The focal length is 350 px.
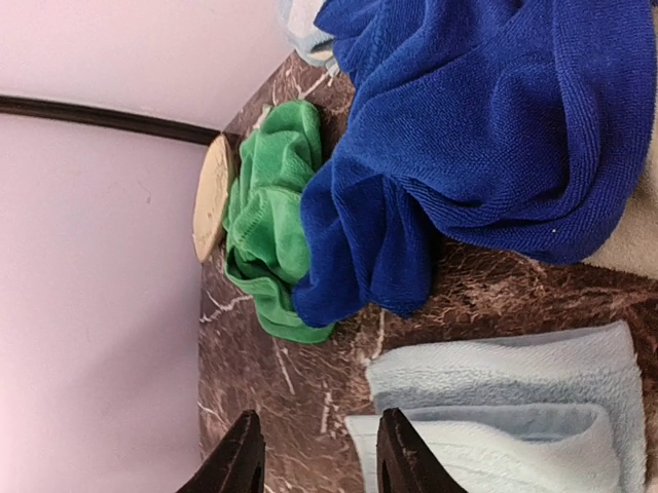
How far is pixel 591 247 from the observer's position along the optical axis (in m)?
0.10

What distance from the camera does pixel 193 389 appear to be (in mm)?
632

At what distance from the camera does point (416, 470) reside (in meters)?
0.06

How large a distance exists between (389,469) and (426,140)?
10.8 cm

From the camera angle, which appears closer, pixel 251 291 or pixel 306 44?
pixel 306 44

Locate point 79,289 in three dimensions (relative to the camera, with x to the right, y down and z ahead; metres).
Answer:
(-0.445, 0.078, 0.548)

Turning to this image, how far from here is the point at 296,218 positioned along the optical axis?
0.26 metres

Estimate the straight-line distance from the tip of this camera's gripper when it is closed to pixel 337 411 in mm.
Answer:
166

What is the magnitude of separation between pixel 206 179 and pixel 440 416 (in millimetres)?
553

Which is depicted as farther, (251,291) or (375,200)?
(251,291)

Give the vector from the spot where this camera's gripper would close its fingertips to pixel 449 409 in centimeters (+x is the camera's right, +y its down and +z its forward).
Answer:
(6.5, 2.9, 6.1)

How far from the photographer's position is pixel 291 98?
1.214 ft

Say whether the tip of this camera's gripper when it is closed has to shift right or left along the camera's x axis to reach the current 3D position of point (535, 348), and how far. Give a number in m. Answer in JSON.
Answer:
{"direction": "right", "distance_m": 0.086}

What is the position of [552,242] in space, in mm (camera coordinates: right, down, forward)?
(81, -2, 104)

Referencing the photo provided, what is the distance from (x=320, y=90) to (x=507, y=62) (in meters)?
0.24

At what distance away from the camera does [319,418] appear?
10.35 inches

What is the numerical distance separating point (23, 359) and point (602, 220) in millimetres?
772

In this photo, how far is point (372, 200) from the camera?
18.2 cm

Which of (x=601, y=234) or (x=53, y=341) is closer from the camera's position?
(x=601, y=234)

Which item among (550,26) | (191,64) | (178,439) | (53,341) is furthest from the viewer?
(178,439)

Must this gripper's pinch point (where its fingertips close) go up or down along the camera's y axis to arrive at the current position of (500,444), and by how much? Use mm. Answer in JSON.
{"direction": "down", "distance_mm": 33}

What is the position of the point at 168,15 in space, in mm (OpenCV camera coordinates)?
(-194, -297, 356)

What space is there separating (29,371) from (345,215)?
0.67m

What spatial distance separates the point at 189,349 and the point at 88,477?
35.6 centimetres

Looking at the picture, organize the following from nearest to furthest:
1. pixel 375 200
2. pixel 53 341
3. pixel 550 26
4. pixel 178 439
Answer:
pixel 550 26 → pixel 375 200 → pixel 53 341 → pixel 178 439

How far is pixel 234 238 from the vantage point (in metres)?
0.34

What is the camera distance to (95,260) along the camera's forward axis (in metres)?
0.57
